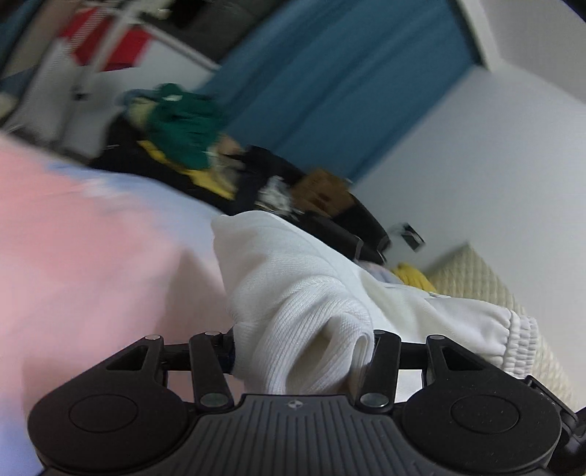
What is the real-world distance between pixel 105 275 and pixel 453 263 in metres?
1.572

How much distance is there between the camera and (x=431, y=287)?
128.9cm

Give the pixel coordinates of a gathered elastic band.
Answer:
(519, 340)

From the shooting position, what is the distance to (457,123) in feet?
5.312

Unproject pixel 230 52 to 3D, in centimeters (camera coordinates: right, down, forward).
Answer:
(-40.6, -121.4, 129.0)

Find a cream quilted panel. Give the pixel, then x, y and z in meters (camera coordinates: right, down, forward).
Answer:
(487, 286), at (1.027, 0.175, 1.224)

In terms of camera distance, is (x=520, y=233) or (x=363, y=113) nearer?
(x=520, y=233)

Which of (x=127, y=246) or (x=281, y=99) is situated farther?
(x=281, y=99)

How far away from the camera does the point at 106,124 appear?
1122 mm

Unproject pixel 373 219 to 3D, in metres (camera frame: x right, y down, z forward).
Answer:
(0.510, -0.235, 1.806)

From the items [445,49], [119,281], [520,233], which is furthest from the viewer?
[445,49]

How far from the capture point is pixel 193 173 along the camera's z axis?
42.15 inches

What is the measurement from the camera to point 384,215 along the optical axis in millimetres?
1883

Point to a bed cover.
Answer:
(84, 256)

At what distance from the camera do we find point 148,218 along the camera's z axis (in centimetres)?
38.6

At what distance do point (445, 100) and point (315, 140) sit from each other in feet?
3.858

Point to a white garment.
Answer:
(303, 293)

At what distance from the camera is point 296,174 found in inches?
70.73

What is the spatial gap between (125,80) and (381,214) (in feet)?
6.120

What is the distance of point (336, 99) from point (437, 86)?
904mm

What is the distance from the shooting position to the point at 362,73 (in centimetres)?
146.8
